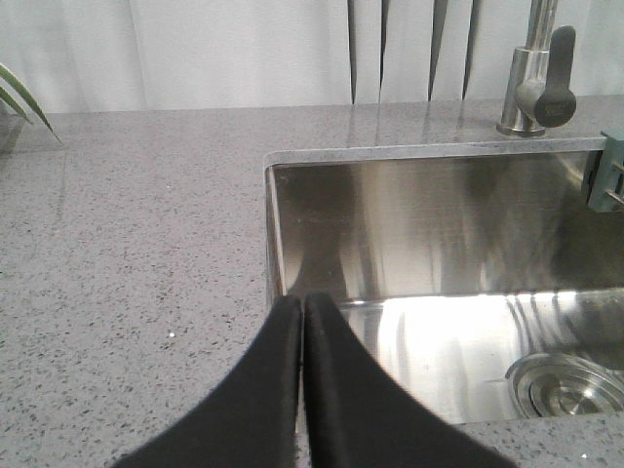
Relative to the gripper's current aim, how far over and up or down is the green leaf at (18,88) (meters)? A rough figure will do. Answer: left: 0.26 metres / up: 0.01 metres
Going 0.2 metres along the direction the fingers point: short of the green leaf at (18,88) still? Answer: yes
